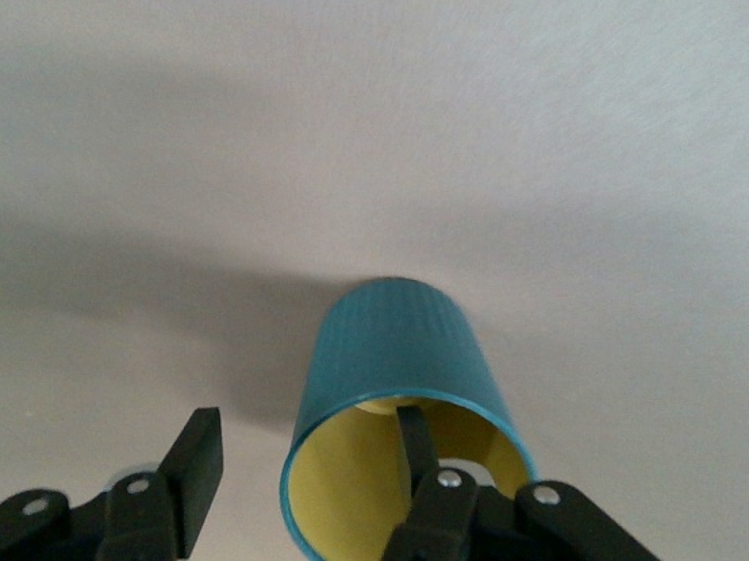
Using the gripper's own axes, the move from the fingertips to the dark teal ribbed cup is 3 cm to the right, 2 cm up and 2 cm forward.
